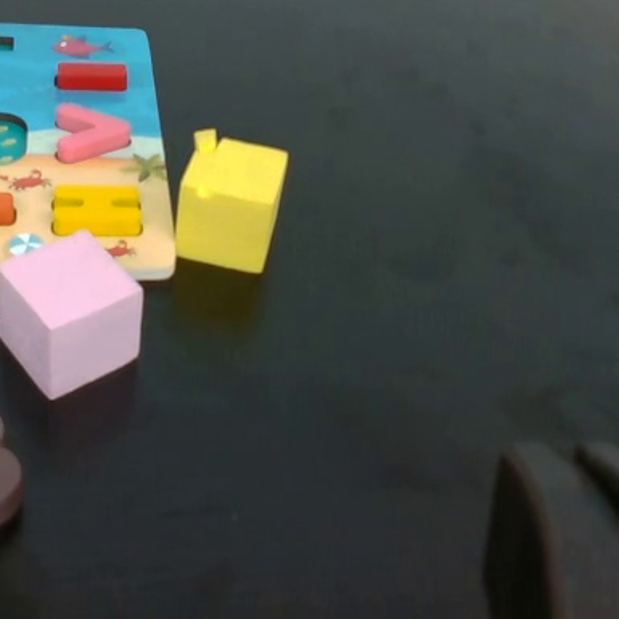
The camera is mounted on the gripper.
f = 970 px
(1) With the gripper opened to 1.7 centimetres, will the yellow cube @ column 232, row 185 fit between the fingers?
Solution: no
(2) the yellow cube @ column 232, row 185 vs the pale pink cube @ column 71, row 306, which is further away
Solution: the yellow cube
